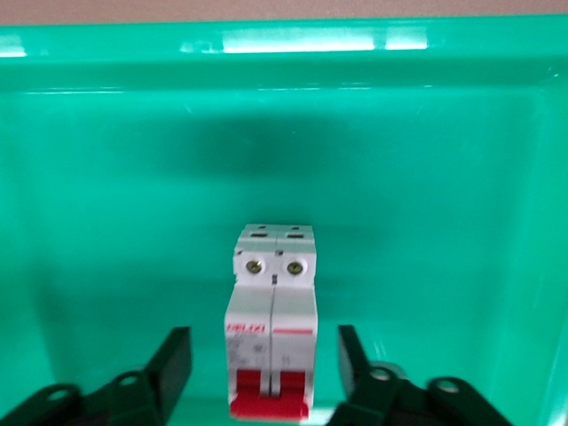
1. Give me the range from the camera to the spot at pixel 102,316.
Estimated at 20.9 centimeters.
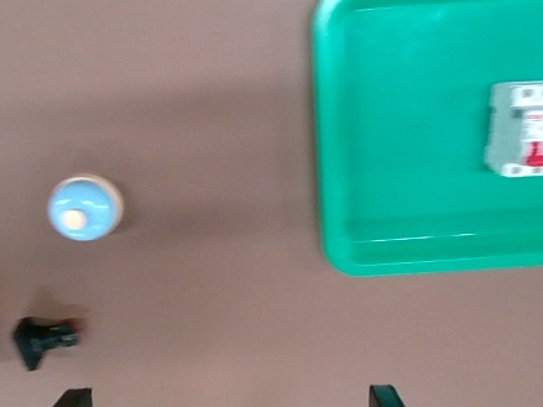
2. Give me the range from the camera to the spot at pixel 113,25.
Estimated at 41.6 centimeters.
